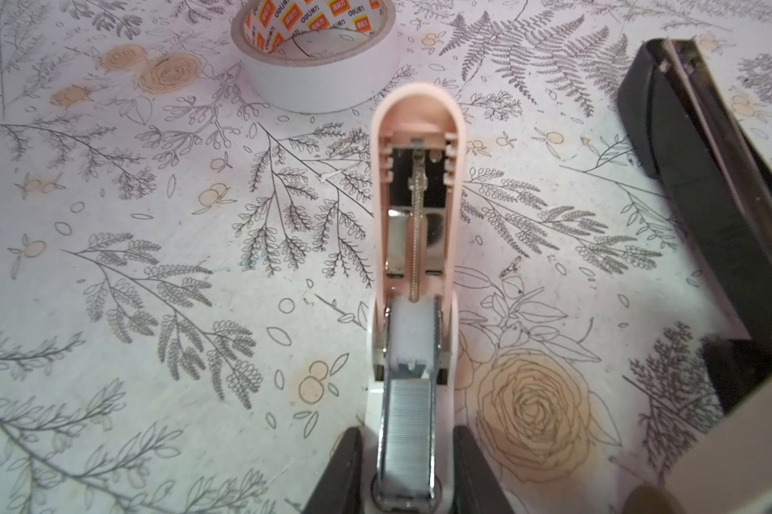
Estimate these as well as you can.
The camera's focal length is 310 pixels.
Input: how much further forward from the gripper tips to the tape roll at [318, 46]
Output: 18.3 cm
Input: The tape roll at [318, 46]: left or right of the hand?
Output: Left
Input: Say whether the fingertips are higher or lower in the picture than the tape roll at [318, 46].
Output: Lower
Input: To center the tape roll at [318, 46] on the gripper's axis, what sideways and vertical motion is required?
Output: Left 5.6 cm; up 11.7 cm
